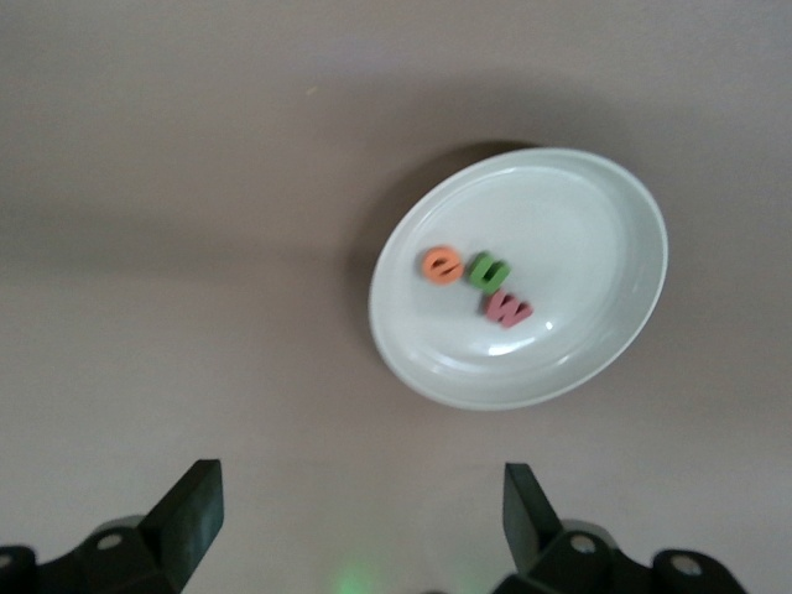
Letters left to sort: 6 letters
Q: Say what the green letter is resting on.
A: a white plate
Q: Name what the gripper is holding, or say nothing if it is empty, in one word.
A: nothing
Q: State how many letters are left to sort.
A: There are 6 letters left to sort.
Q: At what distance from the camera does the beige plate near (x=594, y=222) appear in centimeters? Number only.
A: 31.3
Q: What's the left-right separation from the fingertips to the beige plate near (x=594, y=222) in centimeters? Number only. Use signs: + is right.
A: +14.0
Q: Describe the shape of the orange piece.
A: a lowercase letter e
